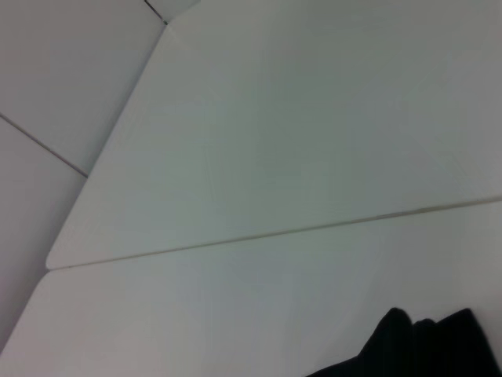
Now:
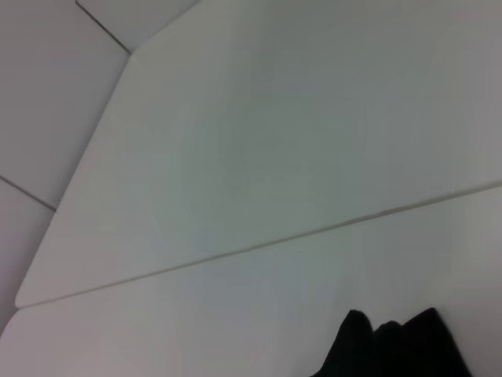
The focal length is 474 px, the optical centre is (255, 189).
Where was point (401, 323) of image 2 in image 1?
[436, 321]
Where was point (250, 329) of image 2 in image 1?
[280, 312]
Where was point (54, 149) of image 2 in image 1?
[88, 116]
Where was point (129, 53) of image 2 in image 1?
[164, 23]
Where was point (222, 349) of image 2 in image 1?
[251, 328]
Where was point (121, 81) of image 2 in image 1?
[155, 51]
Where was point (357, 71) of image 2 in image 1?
[402, 62]
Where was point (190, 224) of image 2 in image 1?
[222, 203]
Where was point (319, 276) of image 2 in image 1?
[352, 266]
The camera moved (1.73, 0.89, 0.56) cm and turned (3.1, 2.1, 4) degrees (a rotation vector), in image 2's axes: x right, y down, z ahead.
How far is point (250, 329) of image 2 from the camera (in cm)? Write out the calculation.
Match in image 1: (280, 312)
Lens distortion: small
Without the rotation = (280, 312) rotated by (-3.1, -2.1, -4) degrees = (272, 338)
Shift in x = 272 - 250 = 22 px
Pixels from centre = 272 - 255 = 17 px
Depth = (focal length * move right - pixels from centre * move ahead) / shift = (474 * 1.73 - 17 * 0.56) / 22 = (820.02 - 9.52) / 22 = 810.5 / 22 = 36.8 cm
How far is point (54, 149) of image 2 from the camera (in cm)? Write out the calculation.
Match in image 1: (88, 116)
Lens distortion: small
Without the rotation = (88, 116) rotated by (-3.1, -2.1, -4) degrees = (65, 154)
Shift in x = 65 - 54 = 11 px
Pixels from centre = 65 - 255 = -190 px
Depth = (focal length * move right - pixels from centre * move ahead) / shift = (474 * 1.73 - (-190) * 0.56) / 11 = (820.02 - (-106.4)) / 11 = 926.42 / 11 = 84.2 cm
